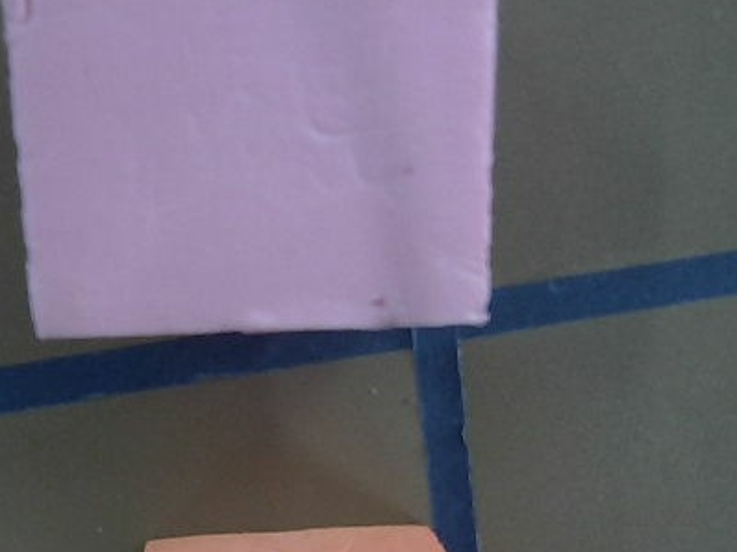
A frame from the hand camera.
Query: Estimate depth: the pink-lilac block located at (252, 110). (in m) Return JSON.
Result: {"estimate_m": 0.113}
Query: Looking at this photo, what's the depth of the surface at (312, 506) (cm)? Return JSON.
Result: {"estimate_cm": 18.3}
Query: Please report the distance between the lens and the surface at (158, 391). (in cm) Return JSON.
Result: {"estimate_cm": 17.3}
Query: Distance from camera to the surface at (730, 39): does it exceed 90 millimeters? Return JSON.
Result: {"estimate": true}
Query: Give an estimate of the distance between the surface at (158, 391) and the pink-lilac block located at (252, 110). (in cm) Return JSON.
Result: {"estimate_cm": 8.0}
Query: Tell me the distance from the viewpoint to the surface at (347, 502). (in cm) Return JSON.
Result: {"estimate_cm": 18.4}
